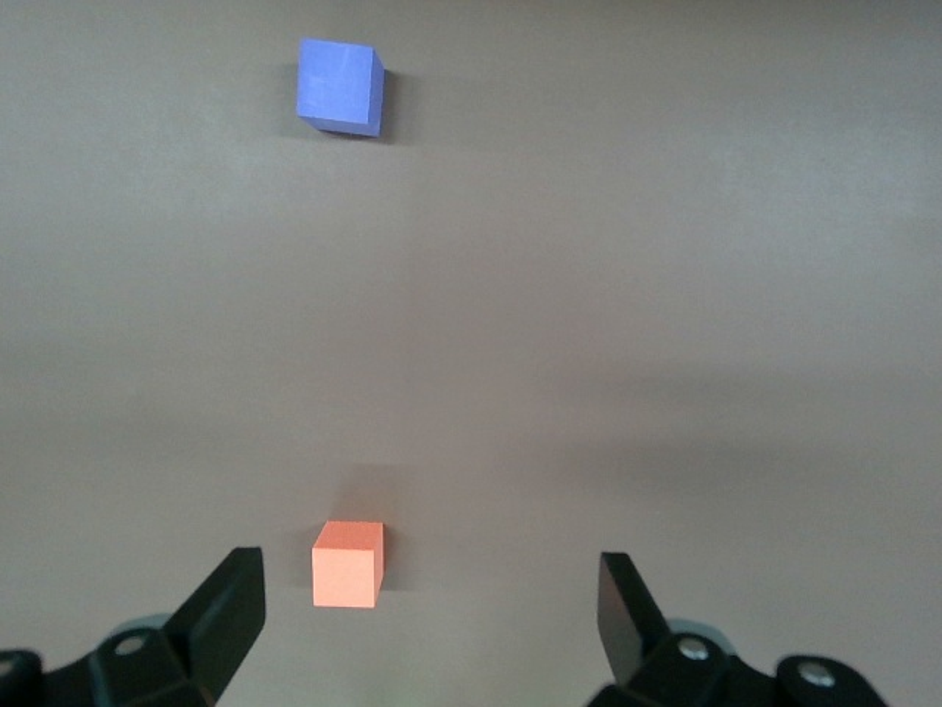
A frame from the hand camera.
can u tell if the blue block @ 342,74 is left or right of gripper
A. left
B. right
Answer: A
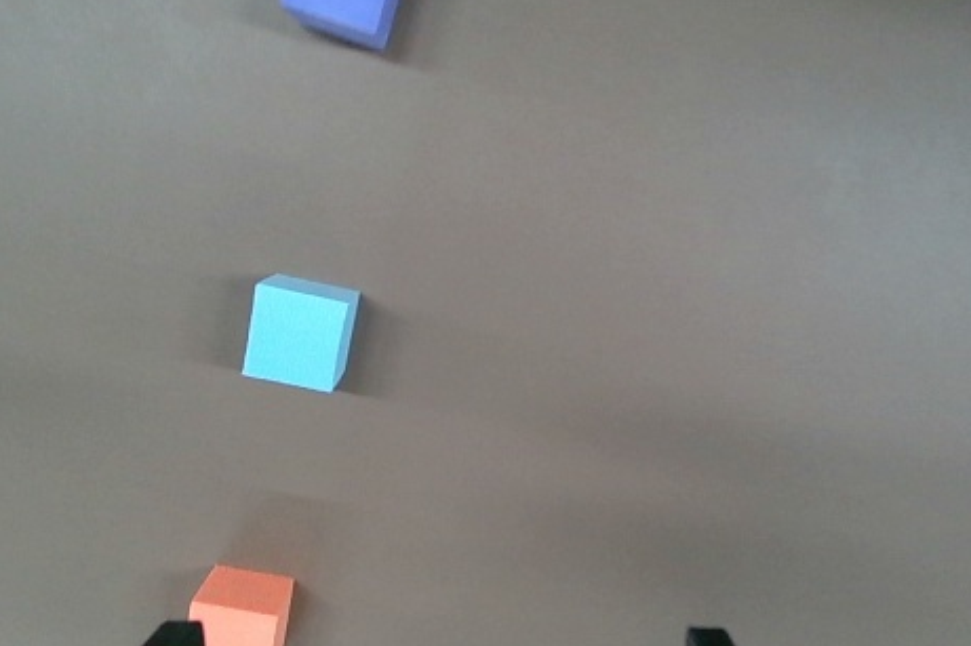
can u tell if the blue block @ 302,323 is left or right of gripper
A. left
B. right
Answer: A
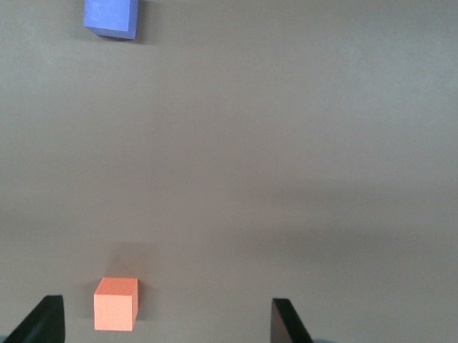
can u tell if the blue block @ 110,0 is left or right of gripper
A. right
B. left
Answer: B
